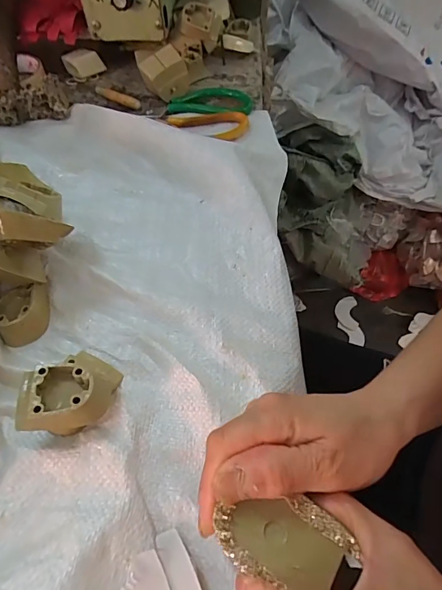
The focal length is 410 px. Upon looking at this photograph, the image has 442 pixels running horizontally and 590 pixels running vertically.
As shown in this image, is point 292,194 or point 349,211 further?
point 349,211

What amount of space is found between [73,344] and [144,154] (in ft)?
0.73

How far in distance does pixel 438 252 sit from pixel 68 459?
3.466ft

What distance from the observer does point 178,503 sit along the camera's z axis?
9.67 inches

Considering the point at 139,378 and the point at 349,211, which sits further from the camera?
the point at 349,211

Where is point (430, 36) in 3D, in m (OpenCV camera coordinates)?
(0.490, -0.602, 0.947)

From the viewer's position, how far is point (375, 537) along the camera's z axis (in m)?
0.18

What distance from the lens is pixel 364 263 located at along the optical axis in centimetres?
107.2

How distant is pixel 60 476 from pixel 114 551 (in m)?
0.06

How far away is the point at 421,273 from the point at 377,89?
48.4 centimetres

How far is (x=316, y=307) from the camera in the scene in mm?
1181

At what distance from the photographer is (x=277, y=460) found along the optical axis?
7.28 inches

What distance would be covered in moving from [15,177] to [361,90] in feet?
2.89

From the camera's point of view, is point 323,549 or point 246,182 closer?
point 323,549

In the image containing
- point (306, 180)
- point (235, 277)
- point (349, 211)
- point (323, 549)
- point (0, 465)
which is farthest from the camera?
point (349, 211)

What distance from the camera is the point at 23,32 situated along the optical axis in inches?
20.95

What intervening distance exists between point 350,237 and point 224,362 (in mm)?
835

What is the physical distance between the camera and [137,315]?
12.99 inches

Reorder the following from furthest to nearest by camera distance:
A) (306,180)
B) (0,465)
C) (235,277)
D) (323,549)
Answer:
1. (306,180)
2. (235,277)
3. (0,465)
4. (323,549)

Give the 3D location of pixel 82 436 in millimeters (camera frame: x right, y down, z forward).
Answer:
(-93, 94, 271)

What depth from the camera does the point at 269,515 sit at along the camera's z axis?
18.6 centimetres

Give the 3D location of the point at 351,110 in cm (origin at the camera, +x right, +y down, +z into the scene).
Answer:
(29.7, -42.2, 92.8)

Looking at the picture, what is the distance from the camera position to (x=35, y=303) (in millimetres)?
325
